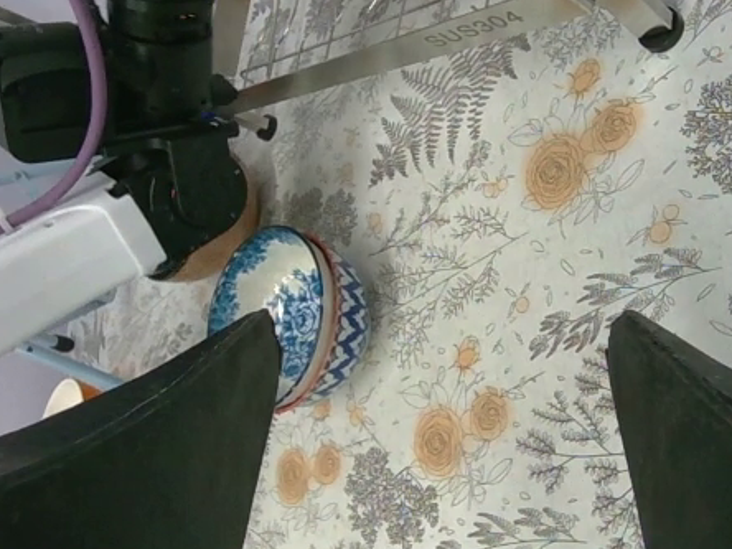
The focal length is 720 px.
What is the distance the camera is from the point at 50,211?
41.2 cm

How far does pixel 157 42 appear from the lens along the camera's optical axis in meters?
0.394

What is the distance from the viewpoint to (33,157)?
39.5 cm

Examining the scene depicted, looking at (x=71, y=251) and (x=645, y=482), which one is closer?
(x=645, y=482)

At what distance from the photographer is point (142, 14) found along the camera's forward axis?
0.383 meters

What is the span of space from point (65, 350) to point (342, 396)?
1.782ft

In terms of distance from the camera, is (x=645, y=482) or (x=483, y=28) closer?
(x=645, y=482)

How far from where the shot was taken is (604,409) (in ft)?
1.124

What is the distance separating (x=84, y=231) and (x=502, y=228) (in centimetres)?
23.3

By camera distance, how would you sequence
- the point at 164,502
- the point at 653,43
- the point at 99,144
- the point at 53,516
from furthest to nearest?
the point at 99,144
the point at 653,43
the point at 164,502
the point at 53,516

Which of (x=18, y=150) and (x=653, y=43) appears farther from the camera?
(x=18, y=150)

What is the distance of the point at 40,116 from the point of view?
0.384m

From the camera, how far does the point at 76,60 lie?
0.381 meters

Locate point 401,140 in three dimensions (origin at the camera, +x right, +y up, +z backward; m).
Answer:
(0.026, 0.095, -0.501)

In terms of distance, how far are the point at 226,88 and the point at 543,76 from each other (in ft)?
0.648

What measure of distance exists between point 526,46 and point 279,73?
29.2 centimetres

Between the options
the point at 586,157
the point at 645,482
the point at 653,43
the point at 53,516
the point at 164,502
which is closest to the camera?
the point at 53,516

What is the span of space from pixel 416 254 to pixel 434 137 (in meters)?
0.080

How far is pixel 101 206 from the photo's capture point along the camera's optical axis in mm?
408

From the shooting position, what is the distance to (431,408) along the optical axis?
43.3cm

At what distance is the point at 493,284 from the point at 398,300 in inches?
3.19

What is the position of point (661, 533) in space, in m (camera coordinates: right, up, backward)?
(0.048, -0.042, -0.112)

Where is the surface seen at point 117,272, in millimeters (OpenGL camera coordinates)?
(-140, 2, -424)
